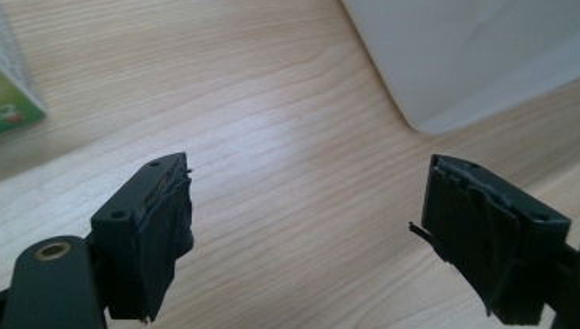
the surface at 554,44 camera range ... 11.5 centimeters
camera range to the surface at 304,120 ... 17.1 centimeters
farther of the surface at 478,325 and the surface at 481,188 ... the surface at 478,325
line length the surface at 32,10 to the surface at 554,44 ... 21.0 centimeters
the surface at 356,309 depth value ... 15.2 centimeters
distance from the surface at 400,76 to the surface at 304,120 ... 5.2 centimeters
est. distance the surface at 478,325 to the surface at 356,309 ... 6.3 centimeters
